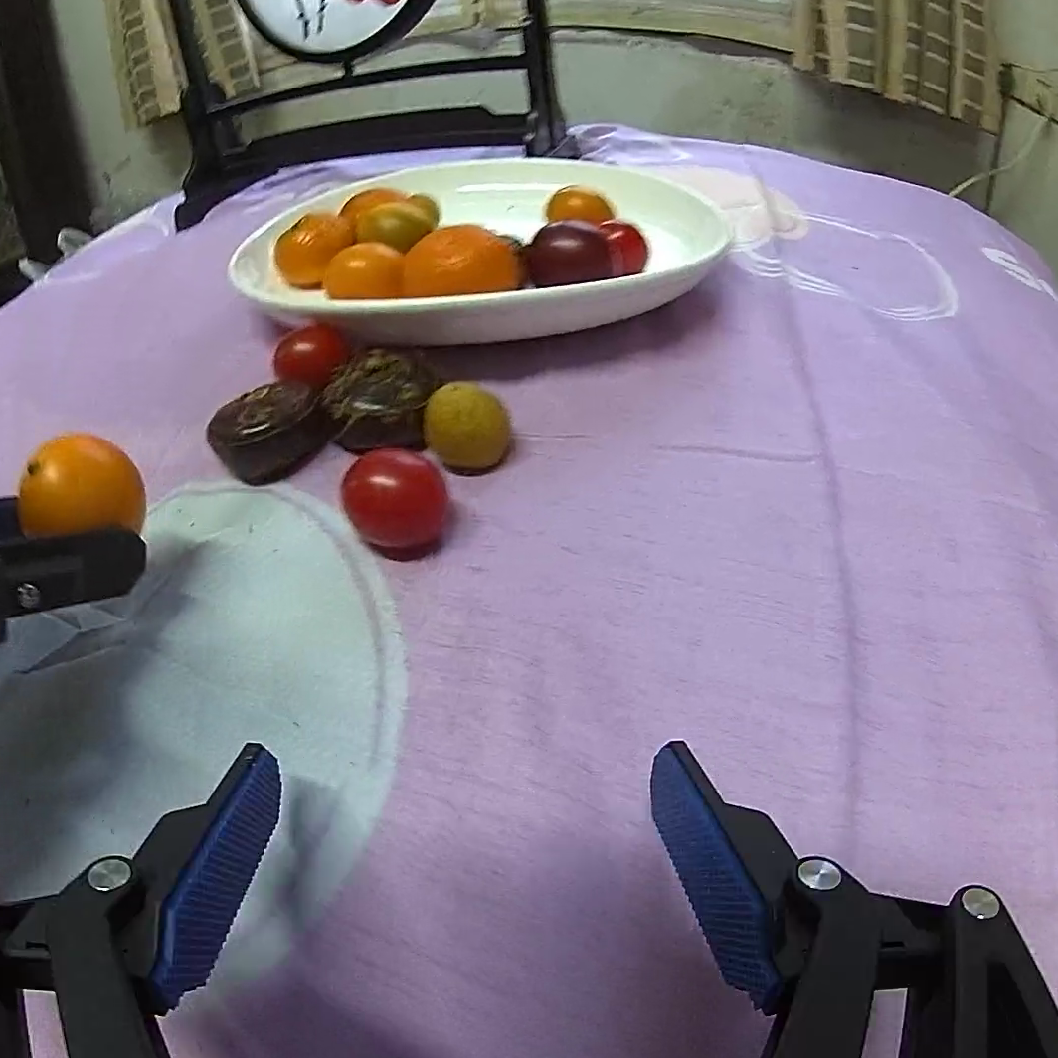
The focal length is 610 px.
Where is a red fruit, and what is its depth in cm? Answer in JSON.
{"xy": [626, 249], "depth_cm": 23.1}
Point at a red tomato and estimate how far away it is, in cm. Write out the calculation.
Position in the image: (395, 495)
Endpoints: (342, 499), (447, 499)
Apparent span = 447 − 342 = 105 px
Actual span ≈ 2.8 cm
Distance = focal length × actual span ÷ apparent span = 610 × 2.8 ÷ 105 = 16.3 cm
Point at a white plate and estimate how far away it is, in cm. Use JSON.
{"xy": [500, 195], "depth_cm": 34.2}
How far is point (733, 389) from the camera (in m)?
0.20
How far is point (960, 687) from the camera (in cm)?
12.0
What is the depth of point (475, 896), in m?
0.11
